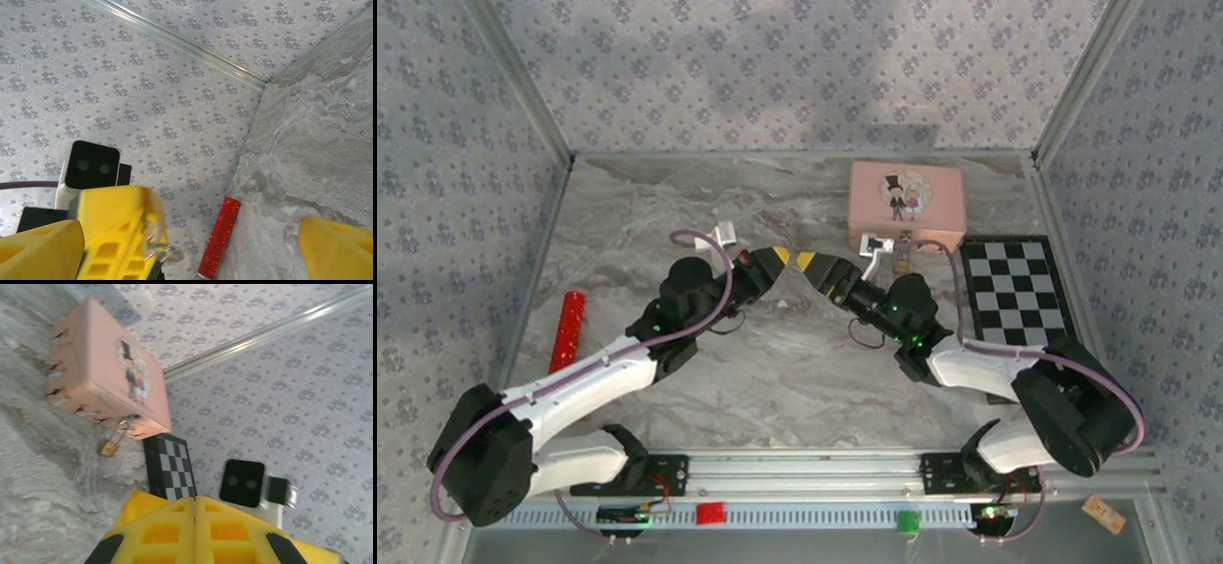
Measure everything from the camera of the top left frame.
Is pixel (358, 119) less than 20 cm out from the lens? No.
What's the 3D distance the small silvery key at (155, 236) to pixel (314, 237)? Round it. ~7 cm.
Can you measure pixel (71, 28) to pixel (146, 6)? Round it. ~25 cm.
